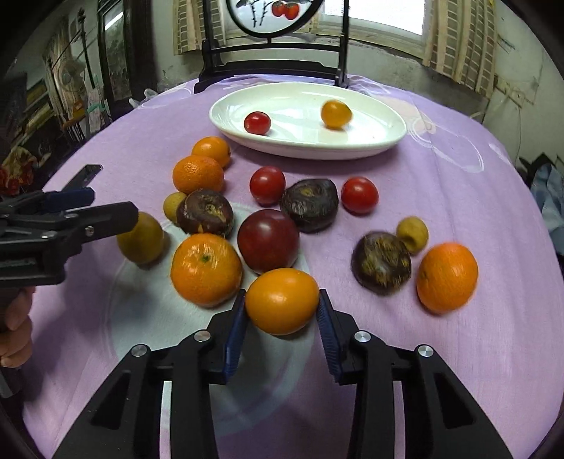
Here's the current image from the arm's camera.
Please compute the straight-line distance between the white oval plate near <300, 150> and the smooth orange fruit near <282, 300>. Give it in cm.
Straight line: 13.0 cm.
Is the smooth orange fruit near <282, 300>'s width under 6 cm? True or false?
true
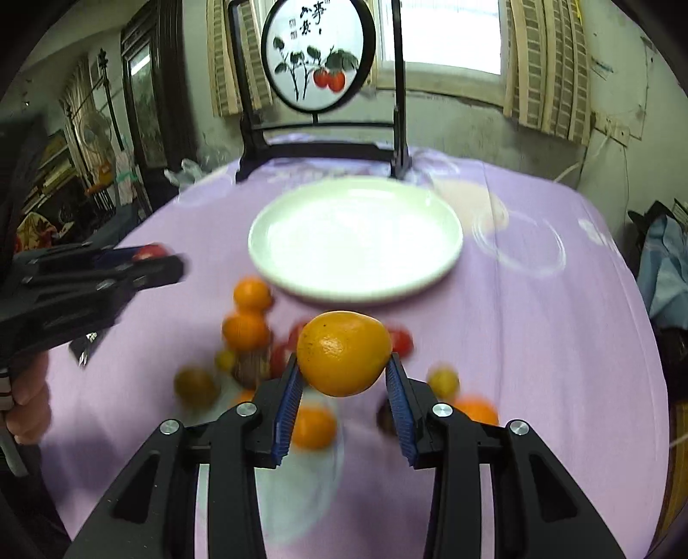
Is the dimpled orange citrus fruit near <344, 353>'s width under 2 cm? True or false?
false
